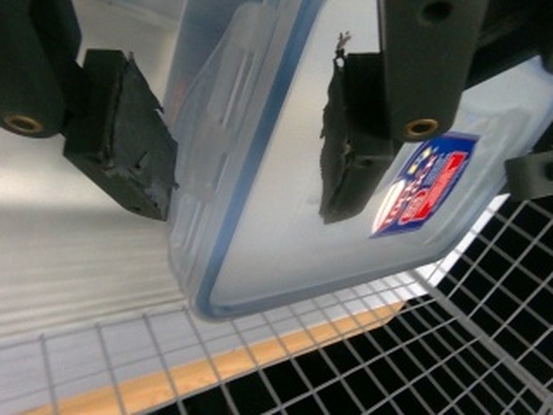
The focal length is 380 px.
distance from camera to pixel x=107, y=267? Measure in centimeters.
18.4
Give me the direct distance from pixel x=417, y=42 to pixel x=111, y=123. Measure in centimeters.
5.5
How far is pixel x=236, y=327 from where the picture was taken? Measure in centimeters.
30.9
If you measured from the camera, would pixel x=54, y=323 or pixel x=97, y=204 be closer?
pixel x=97, y=204
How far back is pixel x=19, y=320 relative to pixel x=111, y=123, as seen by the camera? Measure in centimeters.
10.3
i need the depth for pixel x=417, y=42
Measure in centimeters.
4.8
